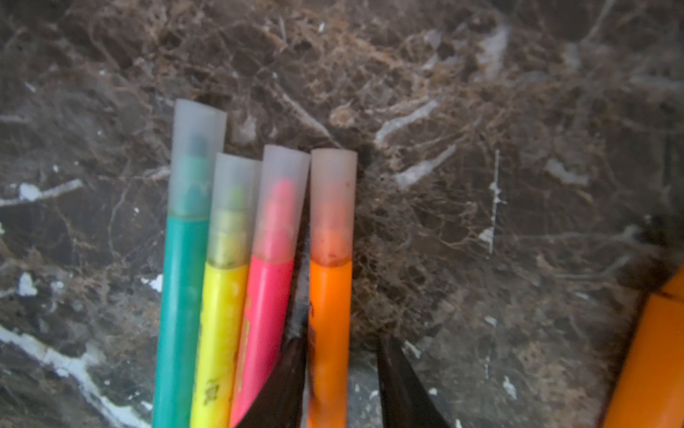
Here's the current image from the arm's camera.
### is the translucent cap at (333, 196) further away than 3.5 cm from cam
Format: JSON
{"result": true}

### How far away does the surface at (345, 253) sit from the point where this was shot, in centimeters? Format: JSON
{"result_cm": 8}

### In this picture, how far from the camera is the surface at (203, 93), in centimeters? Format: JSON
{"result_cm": 9}

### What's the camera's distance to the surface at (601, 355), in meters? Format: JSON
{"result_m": 0.09}

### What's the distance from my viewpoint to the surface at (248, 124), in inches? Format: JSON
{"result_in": 3}

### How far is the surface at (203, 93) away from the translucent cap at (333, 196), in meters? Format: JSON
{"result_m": 0.06}

